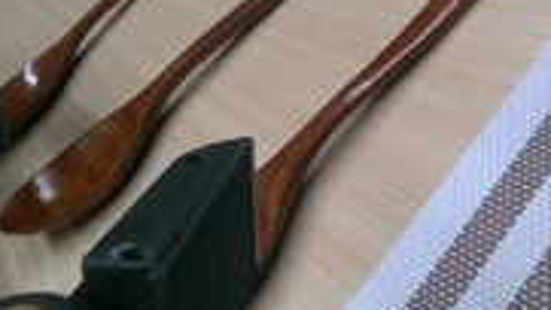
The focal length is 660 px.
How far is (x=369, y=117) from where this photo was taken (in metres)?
0.21

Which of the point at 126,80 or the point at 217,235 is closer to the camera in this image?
the point at 217,235

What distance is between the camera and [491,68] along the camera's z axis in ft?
0.61

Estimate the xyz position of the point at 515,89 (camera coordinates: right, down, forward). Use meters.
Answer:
(0.067, -0.018, 0.176)

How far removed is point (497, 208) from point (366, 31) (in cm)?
9.6

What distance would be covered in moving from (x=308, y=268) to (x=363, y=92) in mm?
56

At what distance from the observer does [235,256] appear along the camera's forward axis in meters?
0.09

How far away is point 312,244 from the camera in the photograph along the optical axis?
19.0cm

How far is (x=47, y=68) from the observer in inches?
13.91

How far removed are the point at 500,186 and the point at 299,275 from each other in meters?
0.06

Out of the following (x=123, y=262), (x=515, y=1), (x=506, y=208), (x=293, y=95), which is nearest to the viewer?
(x=123, y=262)

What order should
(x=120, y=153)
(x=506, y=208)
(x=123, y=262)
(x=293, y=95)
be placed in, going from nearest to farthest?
(x=123, y=262) < (x=506, y=208) < (x=293, y=95) < (x=120, y=153)

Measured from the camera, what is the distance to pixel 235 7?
30.0 cm

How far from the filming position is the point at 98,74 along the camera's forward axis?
341mm

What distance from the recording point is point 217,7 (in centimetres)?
31.0

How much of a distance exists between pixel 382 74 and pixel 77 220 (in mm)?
138

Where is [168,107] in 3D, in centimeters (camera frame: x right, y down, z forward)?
(-4.2, -2.0, 28.3)

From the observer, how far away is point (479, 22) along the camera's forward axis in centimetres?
20.0

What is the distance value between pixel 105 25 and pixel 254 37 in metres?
0.13

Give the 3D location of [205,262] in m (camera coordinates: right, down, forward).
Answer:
(-0.008, 0.013, 0.080)

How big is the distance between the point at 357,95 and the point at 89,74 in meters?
0.19

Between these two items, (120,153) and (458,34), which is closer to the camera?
(458,34)
